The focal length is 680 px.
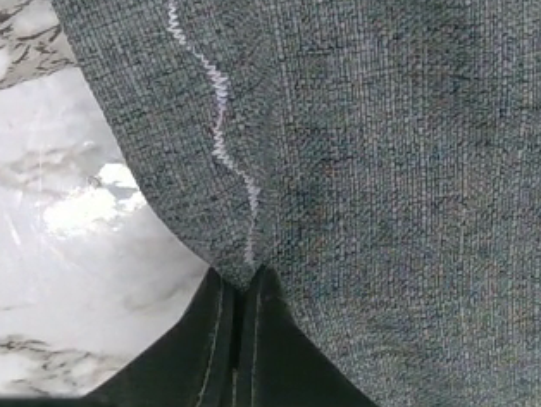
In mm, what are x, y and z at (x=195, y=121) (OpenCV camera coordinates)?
(-14, -16, 129)

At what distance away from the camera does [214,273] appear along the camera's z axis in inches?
5.52

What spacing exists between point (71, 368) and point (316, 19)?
0.101 meters

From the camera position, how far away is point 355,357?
0.160m

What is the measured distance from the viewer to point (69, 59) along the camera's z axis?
0.130 m

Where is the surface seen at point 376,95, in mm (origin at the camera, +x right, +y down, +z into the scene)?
(21, -21, 133)

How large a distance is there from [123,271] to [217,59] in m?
0.055

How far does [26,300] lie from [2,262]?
0.011 meters

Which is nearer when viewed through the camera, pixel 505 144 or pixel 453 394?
pixel 505 144

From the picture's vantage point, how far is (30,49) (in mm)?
129

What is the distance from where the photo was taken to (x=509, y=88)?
5.17 inches

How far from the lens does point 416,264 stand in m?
0.150

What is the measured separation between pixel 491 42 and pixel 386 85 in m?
0.021

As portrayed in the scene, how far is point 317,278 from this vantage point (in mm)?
150

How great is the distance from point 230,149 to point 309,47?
0.081 feet

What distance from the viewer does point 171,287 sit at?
0.154 metres

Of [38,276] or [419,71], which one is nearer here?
[419,71]

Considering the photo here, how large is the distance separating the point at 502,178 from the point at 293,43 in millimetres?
52

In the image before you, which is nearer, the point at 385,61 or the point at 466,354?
the point at 385,61

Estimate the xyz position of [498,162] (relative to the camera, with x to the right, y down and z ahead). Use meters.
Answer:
(0.047, -0.008, 0.139)

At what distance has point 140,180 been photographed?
0.135 meters
